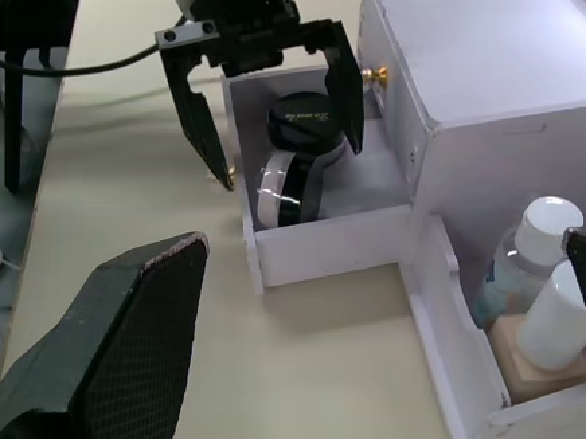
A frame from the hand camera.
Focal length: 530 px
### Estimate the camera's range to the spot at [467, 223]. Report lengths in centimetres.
I'd estimate 28.3 centimetres.

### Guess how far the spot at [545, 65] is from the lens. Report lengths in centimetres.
About 25.6 centimetres.

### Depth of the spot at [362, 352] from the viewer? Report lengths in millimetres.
I'd estimate 294 millimetres.

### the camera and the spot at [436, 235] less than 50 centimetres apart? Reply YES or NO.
YES.

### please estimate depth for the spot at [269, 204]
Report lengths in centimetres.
Estimated at 29.1 centimetres.

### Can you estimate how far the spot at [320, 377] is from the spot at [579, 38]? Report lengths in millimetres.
The distance is about 231 millimetres.

